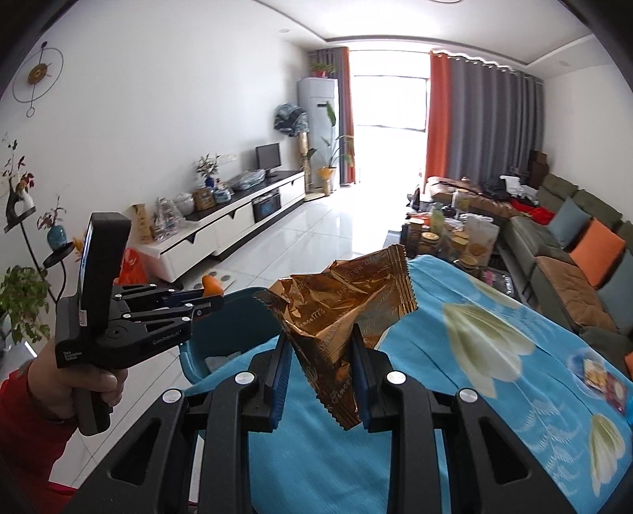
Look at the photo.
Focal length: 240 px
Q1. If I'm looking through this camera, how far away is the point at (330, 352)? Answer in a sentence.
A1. From the viewpoint of this photo, the point at (330, 352) is 0.10 meters away.

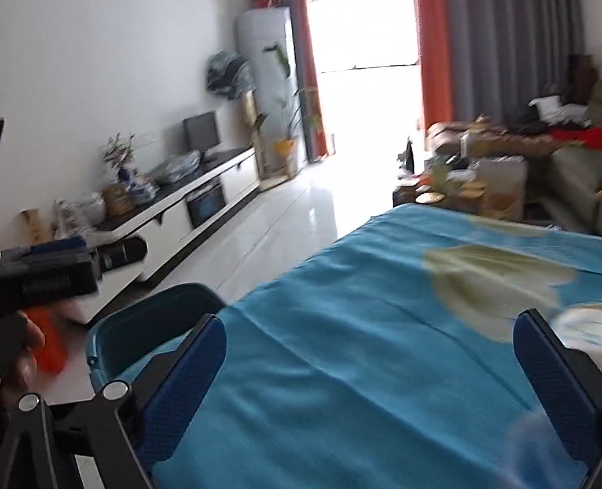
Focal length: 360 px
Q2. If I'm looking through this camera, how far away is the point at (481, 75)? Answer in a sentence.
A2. From the viewpoint of this photo, the point at (481, 75) is 3.00 meters away.

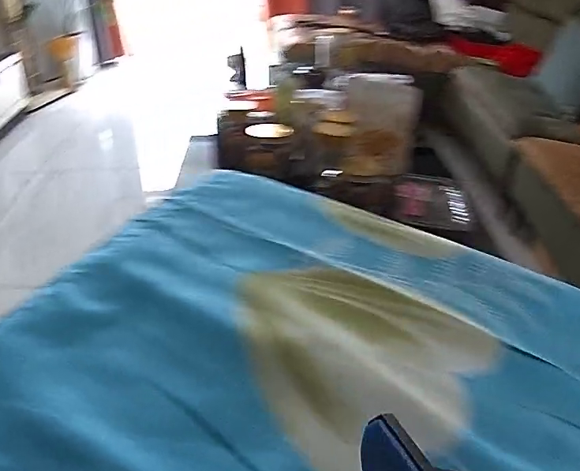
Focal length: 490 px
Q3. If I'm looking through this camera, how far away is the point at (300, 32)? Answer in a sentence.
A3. From the viewpoint of this photo, the point at (300, 32) is 2.39 meters away.

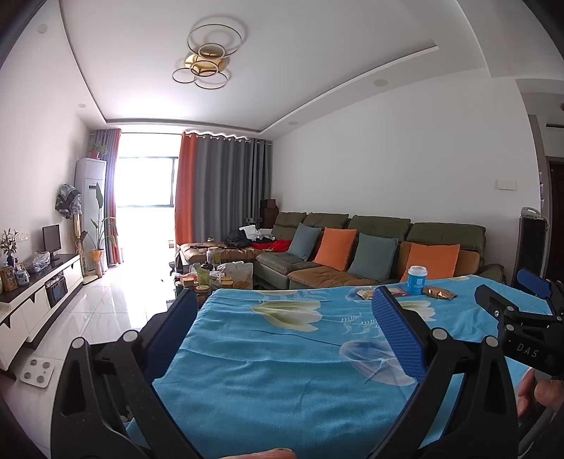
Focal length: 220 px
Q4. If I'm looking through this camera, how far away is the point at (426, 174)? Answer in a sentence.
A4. From the viewpoint of this photo, the point at (426, 174) is 1.68 meters away.

